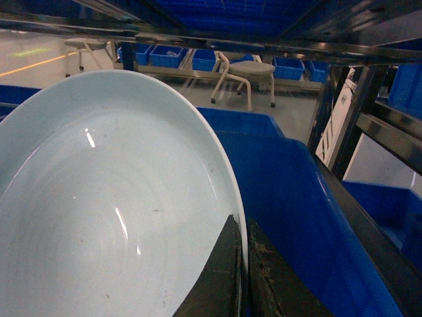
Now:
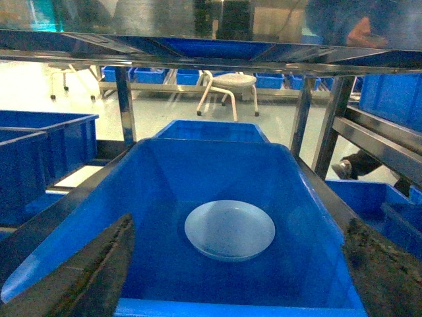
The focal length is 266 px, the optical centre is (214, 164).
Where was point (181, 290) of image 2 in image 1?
hidden
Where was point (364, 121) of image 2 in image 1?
[393, 119]
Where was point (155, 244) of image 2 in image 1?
hidden
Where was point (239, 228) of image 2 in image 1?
hidden
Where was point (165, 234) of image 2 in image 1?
hidden
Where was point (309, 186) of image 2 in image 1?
[332, 194]
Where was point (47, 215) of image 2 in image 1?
hidden
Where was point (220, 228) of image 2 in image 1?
hidden
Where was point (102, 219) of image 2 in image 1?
hidden
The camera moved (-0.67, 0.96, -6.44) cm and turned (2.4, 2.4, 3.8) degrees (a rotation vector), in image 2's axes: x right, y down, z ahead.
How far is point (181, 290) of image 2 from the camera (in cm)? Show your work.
In image 1: hidden, so can't triangulate
Estimated depth: about 43.1 cm
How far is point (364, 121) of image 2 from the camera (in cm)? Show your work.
In image 1: (393, 119)
Lens distortion: small
With the camera's turn undone = (393, 119) rotated by (-2.4, -2.4, -3.8) degrees = (373, 120)
Shift in x = 373 - 364 = 9 px, too small to triangulate
Estimated depth: about 82.8 cm
